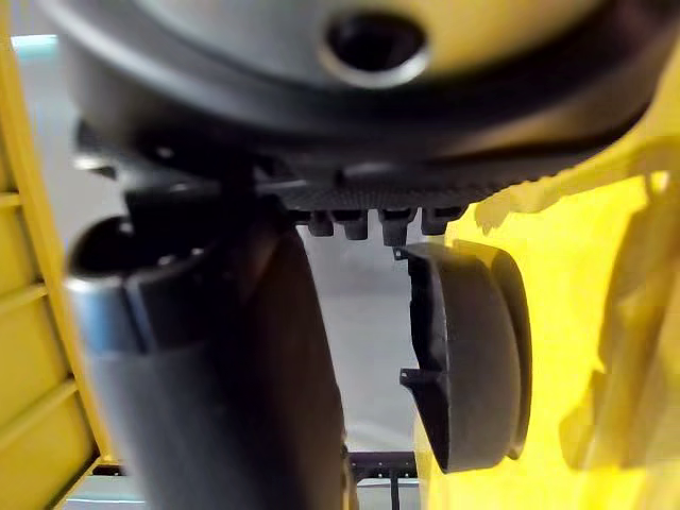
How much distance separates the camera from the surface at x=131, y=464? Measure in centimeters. That's 5.3 centimeters.
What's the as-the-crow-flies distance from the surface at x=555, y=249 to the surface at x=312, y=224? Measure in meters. Just about 0.097 meters.
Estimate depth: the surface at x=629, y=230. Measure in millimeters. Looks like 94 millimeters.
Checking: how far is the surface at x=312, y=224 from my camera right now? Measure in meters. 0.117 meters or so.
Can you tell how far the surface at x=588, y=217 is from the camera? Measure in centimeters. 11.1 centimeters from the camera.
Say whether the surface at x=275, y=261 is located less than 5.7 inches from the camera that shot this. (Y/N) Y
